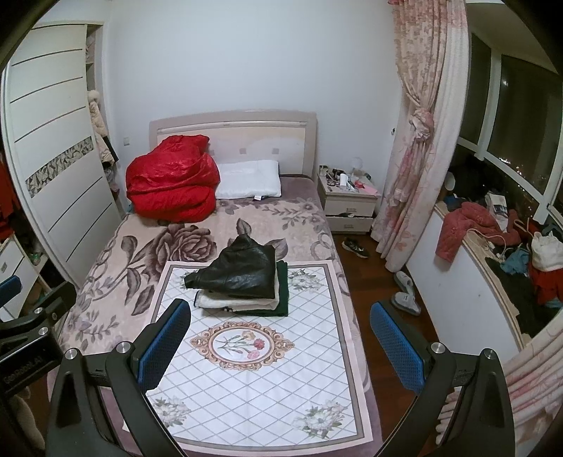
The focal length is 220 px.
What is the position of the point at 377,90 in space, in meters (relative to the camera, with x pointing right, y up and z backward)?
(0.751, 1.202, -1.342)

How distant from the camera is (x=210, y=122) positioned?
1.402 metres

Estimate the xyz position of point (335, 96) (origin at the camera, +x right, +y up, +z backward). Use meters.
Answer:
(0.382, 1.098, -1.389)

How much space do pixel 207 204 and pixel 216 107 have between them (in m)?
0.793

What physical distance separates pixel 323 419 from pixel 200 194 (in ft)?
4.270

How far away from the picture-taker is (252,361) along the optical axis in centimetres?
68.3

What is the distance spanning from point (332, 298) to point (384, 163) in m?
1.484

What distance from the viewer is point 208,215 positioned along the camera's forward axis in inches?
50.76

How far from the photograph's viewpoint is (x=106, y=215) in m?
1.324

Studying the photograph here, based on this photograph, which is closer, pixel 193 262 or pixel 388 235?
pixel 193 262

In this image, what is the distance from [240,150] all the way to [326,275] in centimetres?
115.9

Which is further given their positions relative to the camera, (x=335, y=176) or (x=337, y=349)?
(x=335, y=176)

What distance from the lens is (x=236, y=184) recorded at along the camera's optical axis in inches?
57.67

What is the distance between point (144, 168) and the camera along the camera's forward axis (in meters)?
1.065

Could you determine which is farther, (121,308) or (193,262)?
(193,262)

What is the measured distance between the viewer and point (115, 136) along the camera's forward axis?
1.305 metres

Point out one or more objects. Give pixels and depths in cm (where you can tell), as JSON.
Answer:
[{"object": "floor", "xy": [380, 286], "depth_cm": 150.0}, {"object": "nightstand", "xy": [348, 204], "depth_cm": 169.6}, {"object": "mat", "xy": [253, 380], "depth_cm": 62.5}, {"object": "cluttered window ledge", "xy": [500, 246]}]

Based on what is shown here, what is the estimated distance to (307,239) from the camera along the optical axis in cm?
121.4
